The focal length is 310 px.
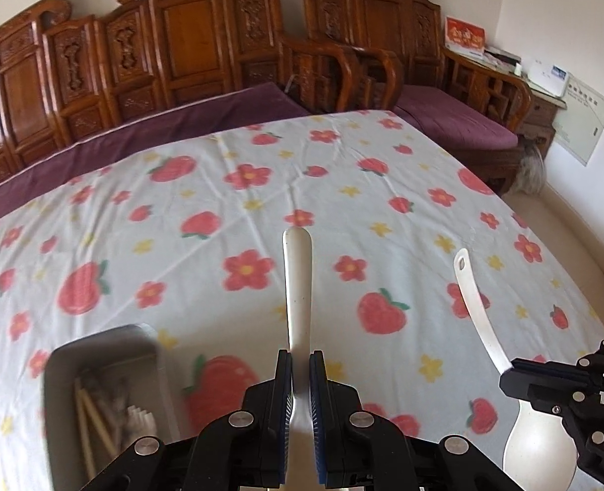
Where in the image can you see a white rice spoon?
[299,304]

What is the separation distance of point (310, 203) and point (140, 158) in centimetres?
34.9

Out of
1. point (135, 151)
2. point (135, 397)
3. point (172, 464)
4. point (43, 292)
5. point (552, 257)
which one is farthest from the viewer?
point (135, 151)

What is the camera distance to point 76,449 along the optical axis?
16.5 centimetres

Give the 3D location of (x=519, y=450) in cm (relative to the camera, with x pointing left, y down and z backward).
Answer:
(-12.3, 10.8, -10.8)

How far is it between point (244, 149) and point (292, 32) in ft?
2.942

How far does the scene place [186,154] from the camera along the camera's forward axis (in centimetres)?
50.2

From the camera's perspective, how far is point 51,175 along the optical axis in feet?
2.384

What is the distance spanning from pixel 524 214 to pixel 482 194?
46.28 inches

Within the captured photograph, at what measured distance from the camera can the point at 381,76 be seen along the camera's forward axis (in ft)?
2.598

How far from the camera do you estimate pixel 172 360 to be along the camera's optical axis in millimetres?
247

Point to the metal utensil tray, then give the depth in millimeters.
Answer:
(103, 349), 216 millimeters

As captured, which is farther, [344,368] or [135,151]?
[135,151]

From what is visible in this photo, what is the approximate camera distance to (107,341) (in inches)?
8.34

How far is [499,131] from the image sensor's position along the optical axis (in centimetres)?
91.5

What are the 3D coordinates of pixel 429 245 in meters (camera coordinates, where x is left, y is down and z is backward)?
(-0.156, -0.002, -0.353)

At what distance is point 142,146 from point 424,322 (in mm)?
861

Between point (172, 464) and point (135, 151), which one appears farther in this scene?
point (135, 151)

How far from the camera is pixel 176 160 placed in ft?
1.595
